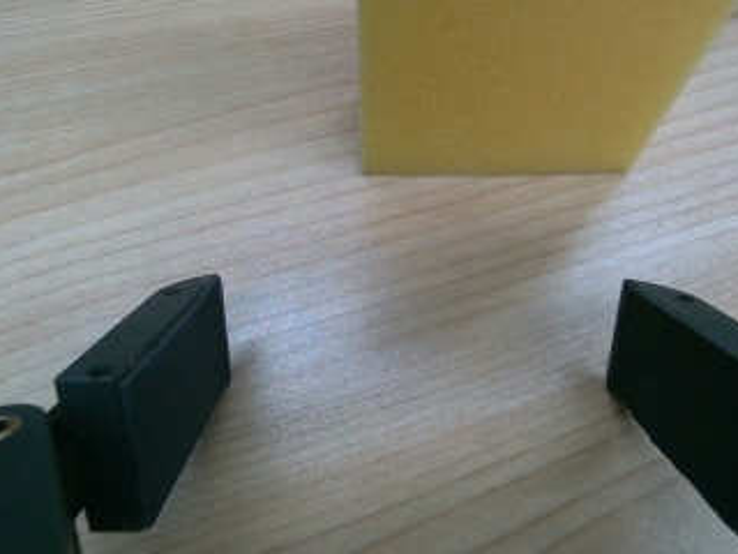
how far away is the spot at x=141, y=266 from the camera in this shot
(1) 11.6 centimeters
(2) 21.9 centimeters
1
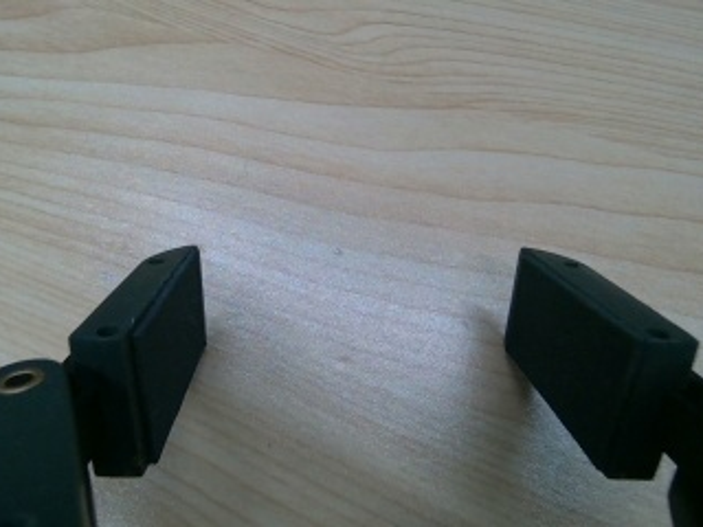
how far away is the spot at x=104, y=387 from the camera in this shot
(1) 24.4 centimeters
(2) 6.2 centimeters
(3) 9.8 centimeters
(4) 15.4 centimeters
2
